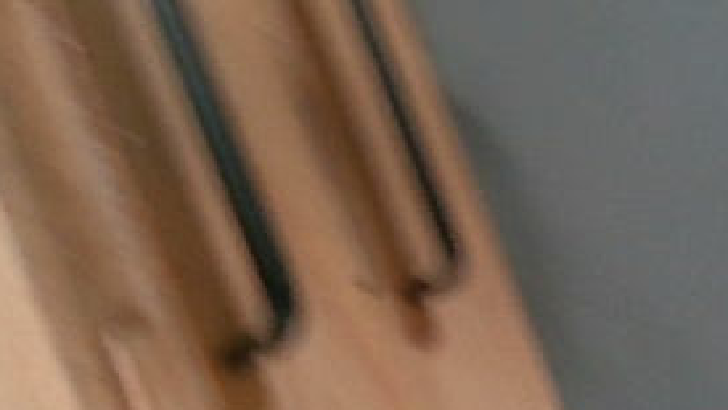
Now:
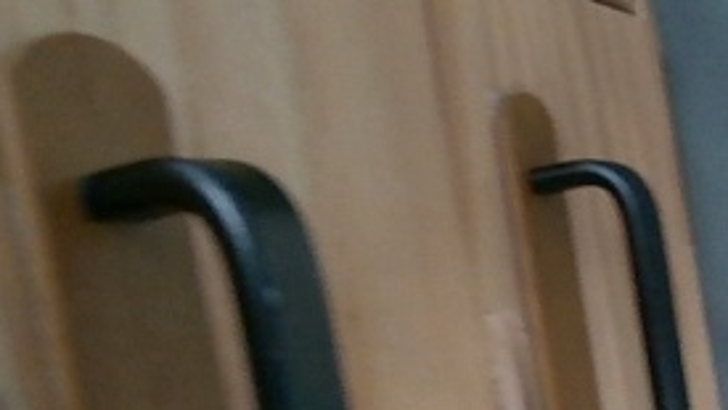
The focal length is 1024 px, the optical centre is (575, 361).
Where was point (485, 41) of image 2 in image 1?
out of view
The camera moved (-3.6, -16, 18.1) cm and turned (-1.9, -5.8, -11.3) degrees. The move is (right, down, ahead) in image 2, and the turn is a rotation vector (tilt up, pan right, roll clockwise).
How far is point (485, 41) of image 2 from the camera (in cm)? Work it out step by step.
Match in image 1: out of view, so can't triangulate
Depth: about 26.0 cm
